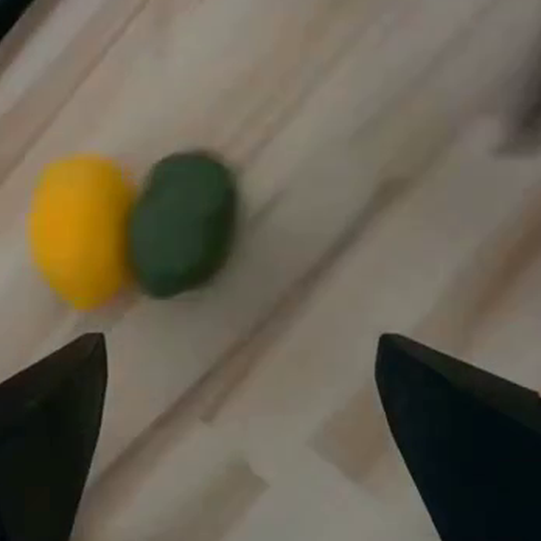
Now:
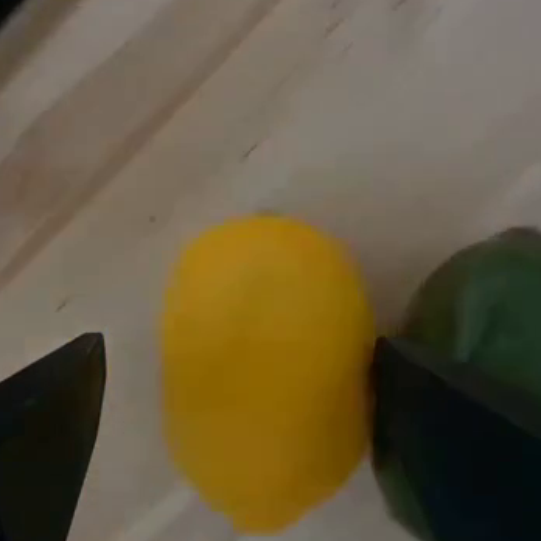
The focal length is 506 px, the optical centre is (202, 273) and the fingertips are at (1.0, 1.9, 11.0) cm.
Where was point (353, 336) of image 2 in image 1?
[113, 204]
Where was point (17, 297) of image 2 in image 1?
out of view
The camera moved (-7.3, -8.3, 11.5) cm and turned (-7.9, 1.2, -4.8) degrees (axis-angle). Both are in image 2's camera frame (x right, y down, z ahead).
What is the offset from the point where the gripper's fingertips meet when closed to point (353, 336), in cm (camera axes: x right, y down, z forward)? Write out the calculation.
In image 1: (113, 204)
Lens distortion: small
Corrected for the turn = (113, 204) rotated by (7.9, -1.2, 4.8) degrees = (108, 123)
Disparity in x = 108 - 353 = -245 px
Pixels from centre = 108 - 202 = -94 px
Depth = (focal length * move right - pixels from centre * move ahead) / disparity = (506 * (-7.3) - (-94) * 11.5) / (-245) = (-3693.8 - (-1081)) / (-245) = -2612.8 / (-245) = 10.7 cm
Right of the camera = (x - centre x) * depth / focal length = (353 - 202) * 10.7 / 506 = 3.2 cm
Down from the camera = (y - centre y) * depth / focal length = (336 - 273) * 10.7 / 506 = 1.3 cm
Offset = (right, down, depth) - fingertips = (3.2, 1.3, 10.7) - (1.0, 1.9, 11.0) = (2.2, -0.6, -0.3) cm
If I closed now, would that point be between the fingertips? maybe
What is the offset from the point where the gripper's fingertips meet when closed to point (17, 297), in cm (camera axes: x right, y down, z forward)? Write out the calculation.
In image 1: out of view, so can't triangulate
Depth ~ 17.0 cm
Right of the camera = (x - centre x) * depth / focal length = (17 - 202) * 17.0 / 506 = -6.2 cm
Down from the camera = (y - centre y) * depth / focal length = (297 - 273) * 17.0 / 506 = 0.8 cm
Offset = (right, down, depth) - fingertips = (-6.2, 0.8, 17.0) - (1.0, 1.9, 11.0) = (-7.2, -1.1, 6.0) cm
If I closed now, would that point be between the fingertips? no
